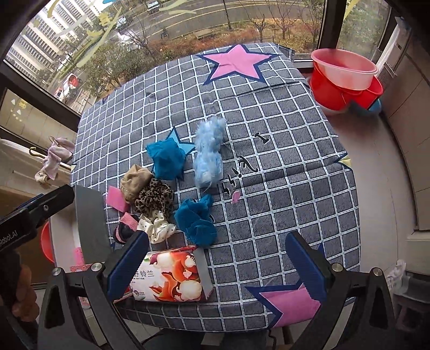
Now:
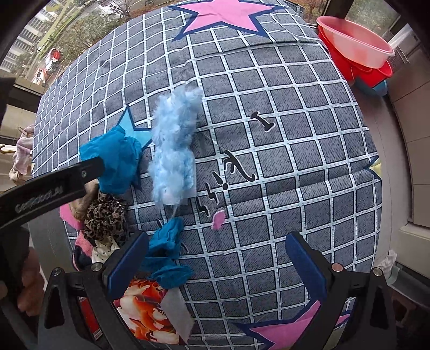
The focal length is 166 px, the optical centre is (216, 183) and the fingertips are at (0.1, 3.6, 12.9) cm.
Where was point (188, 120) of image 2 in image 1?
[218, 135]
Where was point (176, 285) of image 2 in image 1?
[204, 244]
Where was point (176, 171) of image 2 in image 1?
[212, 162]
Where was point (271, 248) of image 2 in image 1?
[272, 217]
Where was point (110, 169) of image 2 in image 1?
[168, 161]
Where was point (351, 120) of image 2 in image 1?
[322, 132]
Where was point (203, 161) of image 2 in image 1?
[226, 161]
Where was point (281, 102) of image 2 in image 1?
[273, 126]
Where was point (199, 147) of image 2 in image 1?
[223, 153]
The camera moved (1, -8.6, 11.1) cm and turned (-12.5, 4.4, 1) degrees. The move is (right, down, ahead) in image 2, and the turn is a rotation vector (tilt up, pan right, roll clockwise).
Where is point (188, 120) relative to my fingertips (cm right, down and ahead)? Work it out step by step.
Match in image 1: (218, 135)
Lens distortion: too large to triangulate
Depth ≈ 17.5 cm
Right of the camera ≈ -3.2 cm
Down from the camera ≈ -7.1 cm
From the fingertips = (right, down, depth) − fingertips = (-3.2, -7.1, 17.5) − (0.1, 3.6, 12.9) = (-3.3, -10.7, 4.6) cm
Between the fingers? no
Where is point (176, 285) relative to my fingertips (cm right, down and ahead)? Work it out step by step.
Match in image 1: (204, 244)
Lens distortion: too large to triangulate
Depth ≈ 18.1 cm
Right of the camera ≈ -5.2 cm
Down from the camera ≈ 13.2 cm
From the fingertips = (right, down, depth) − fingertips = (-5.2, 13.2, 18.1) − (0.1, 3.6, 12.9) = (-5.3, 9.6, 5.2) cm
Between the fingers? no
